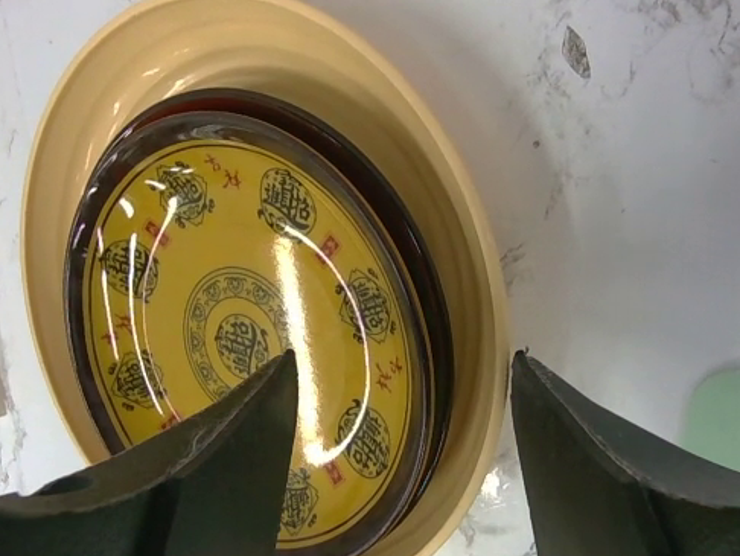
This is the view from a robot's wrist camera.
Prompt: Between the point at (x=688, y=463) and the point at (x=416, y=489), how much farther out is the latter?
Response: 8.9 centimeters.

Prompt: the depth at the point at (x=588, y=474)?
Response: 8.3 centimeters.

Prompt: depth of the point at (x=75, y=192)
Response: 23.4 centimeters.

